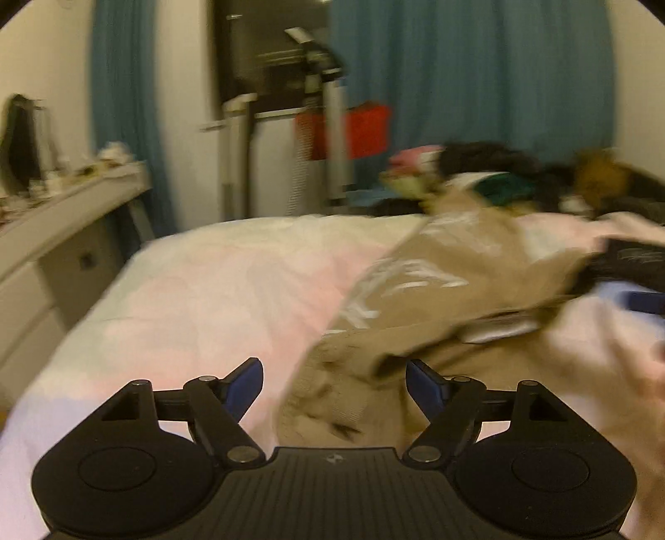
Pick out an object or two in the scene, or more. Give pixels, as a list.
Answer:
- white dresser (54, 233)

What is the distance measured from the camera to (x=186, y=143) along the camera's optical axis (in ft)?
4.581

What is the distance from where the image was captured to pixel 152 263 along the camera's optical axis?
1.264 feet

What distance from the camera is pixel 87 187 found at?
85.2 centimetres

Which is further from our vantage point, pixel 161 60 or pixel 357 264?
pixel 161 60

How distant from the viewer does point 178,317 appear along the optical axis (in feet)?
0.947

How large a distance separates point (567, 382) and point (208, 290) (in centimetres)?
37.0

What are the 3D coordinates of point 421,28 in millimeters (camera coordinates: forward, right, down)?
(1005, 393, -1198)

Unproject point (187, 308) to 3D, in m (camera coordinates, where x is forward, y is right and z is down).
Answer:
(0.303, -0.157, 0.020)

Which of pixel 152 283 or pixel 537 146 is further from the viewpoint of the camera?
pixel 537 146

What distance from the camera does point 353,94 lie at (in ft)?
3.946

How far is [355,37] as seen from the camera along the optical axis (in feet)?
3.400

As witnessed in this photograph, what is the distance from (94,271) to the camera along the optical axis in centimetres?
129.5

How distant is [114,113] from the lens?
3.784 feet

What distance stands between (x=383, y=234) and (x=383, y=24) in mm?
1254

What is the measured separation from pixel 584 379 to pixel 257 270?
1.189 ft

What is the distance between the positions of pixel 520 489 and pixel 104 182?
1.421 metres

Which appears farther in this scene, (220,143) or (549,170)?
(220,143)
